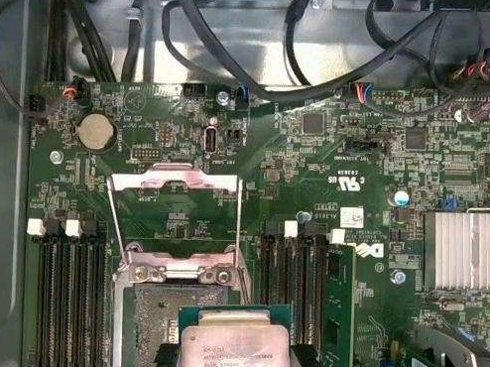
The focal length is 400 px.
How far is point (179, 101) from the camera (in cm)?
22.5
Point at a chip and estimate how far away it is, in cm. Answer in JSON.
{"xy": [415, 135], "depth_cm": 22.1}
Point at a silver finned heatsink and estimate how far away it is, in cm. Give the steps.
Position in the image: (469, 246)
Edges: (471, 212), (471, 289)
Apparent span = 289 - 212 = 77 px
Real span ≈ 4.1 cm
Distance = focal length * real span / apparent span = 400 * 4.1 / 77 = 21.3 cm
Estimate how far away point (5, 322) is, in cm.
20.9
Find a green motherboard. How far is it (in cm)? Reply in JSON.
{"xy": [337, 173], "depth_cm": 22.2}
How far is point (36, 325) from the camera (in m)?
0.220
